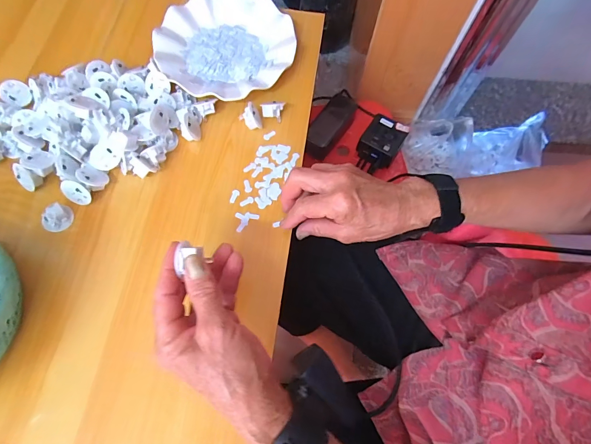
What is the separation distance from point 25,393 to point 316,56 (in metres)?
0.53

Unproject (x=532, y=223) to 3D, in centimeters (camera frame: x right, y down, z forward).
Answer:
(24.5, 0.3, 36.1)

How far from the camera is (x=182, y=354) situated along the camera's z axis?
234 mm

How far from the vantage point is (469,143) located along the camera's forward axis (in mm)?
941

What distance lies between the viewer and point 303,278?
0.46m

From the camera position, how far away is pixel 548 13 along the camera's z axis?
1.30 metres

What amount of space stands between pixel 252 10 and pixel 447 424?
57.0 centimetres

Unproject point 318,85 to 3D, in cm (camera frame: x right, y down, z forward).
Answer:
(6.3, -39.7, 102.6)

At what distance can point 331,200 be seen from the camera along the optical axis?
1.054 ft

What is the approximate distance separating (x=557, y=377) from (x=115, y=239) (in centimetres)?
43.7

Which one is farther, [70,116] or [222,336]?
[70,116]

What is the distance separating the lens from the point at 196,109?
0.42 metres

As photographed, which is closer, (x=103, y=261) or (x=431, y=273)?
(x=103, y=261)

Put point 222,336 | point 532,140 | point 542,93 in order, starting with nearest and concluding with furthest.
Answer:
point 222,336
point 532,140
point 542,93

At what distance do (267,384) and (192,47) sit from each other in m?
0.44

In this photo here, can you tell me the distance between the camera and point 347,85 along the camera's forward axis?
41.11 inches

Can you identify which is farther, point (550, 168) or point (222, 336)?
point (550, 168)

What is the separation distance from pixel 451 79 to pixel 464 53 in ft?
0.24

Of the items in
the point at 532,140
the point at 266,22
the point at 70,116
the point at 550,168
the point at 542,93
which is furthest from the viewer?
the point at 542,93

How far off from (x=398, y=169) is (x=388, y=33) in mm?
283

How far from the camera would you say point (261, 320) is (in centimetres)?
36.5

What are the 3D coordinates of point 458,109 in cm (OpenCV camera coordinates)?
(45.8, -31.3, 100.0)

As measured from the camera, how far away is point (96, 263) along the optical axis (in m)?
0.36
